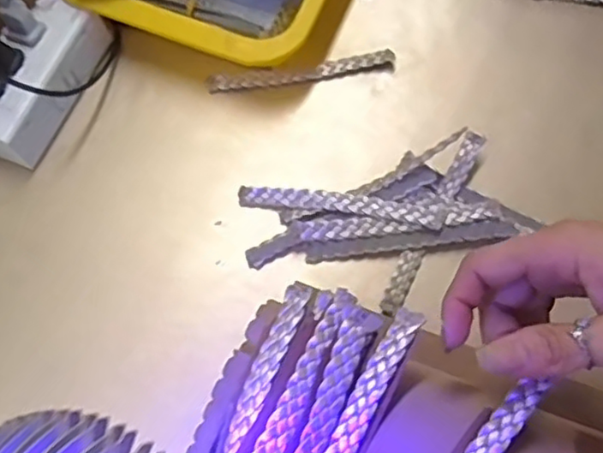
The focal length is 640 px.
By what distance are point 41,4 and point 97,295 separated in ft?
0.70

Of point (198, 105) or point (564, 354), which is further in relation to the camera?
point (198, 105)

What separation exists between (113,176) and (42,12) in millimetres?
128

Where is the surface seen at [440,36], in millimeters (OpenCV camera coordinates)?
(101, -137, 482)

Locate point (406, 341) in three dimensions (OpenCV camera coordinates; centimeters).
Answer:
(4.8, 5.3, 29.6)

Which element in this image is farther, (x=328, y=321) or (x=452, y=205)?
(x=452, y=205)

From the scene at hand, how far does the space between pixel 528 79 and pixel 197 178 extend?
0.24 metres

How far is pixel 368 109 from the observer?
468 mm

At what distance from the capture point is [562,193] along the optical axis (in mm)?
443

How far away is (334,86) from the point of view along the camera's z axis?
1.555 ft

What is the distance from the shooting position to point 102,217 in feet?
1.49

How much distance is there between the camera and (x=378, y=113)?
1.529 feet

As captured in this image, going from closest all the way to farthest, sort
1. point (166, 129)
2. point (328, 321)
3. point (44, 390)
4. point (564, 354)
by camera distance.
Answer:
point (564, 354) → point (328, 321) → point (44, 390) → point (166, 129)

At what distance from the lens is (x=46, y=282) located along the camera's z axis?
443 millimetres

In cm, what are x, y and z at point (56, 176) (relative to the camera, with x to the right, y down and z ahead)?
(-17.6, -3.5, 46.5)

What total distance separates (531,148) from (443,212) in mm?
89

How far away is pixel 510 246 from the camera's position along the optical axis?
0.918ft

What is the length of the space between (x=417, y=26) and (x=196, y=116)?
0.17 metres

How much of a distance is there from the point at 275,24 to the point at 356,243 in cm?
18.0

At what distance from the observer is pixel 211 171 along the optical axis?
0.46 meters

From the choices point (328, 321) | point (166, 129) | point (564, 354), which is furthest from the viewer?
point (166, 129)

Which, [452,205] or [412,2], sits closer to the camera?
[452,205]

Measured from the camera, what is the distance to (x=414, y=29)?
1.594 ft
